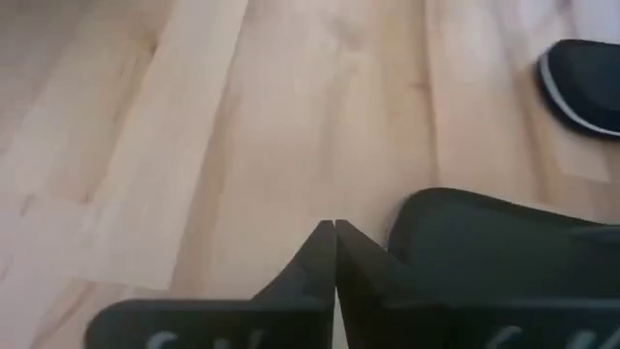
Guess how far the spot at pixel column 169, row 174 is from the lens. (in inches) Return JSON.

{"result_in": 6.6}

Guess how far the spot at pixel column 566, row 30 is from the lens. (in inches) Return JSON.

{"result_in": 11.0}

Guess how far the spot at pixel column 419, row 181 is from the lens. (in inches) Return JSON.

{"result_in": 7.5}

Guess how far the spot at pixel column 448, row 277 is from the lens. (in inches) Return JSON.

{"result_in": 6.1}

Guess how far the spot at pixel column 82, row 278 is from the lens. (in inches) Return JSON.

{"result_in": 5.5}

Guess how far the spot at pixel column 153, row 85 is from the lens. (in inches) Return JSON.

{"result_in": 7.3}

